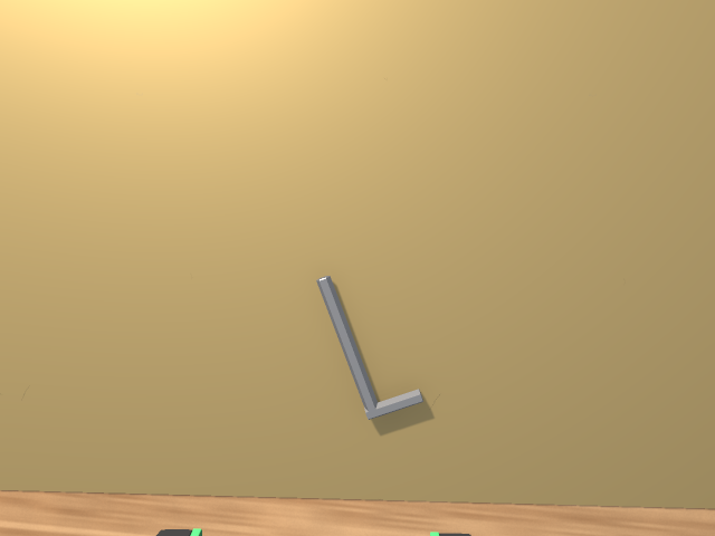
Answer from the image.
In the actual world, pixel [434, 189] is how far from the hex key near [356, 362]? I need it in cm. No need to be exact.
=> Roughly 8 cm in a straight line.
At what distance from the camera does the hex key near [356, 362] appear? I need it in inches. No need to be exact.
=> It's about 10 in away.
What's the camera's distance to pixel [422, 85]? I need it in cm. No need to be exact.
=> The camera is 23 cm from pixel [422, 85].
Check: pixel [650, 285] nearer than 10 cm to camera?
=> Nope
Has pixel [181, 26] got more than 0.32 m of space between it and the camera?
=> Nope
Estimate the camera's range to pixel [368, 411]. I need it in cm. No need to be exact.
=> Pixel [368, 411] sits about 25 cm away.
